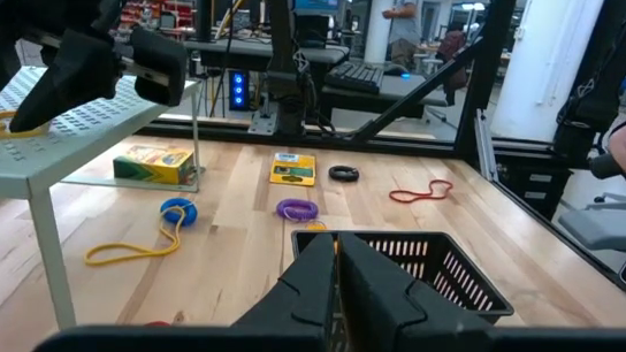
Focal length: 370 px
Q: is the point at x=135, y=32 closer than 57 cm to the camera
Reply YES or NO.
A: YES
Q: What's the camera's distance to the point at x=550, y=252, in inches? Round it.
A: Roughly 18 in from the viewpoint.
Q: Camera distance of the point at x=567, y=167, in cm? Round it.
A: About 82 cm from the camera.
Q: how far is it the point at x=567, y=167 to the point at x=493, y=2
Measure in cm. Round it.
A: The distance is about 39 cm.
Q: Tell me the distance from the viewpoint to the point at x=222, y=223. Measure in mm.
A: It's 455 mm away.
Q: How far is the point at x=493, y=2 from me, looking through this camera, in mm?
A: The point at x=493, y=2 sits about 692 mm away.
